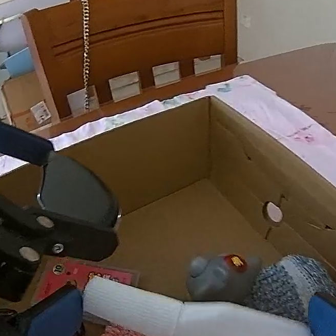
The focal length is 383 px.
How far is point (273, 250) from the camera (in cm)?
35.7
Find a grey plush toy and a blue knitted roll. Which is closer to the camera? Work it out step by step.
Grey plush toy: pixel (217, 268), depth ≈ 26.1 cm
Blue knitted roll: pixel (293, 280), depth ≈ 28.8 cm
Comparison: 26.1 < 28.8
Closer: grey plush toy
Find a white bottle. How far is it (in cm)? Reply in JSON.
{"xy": [224, 329], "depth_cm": 12.0}
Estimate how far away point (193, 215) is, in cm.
38.6
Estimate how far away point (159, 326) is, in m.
0.130
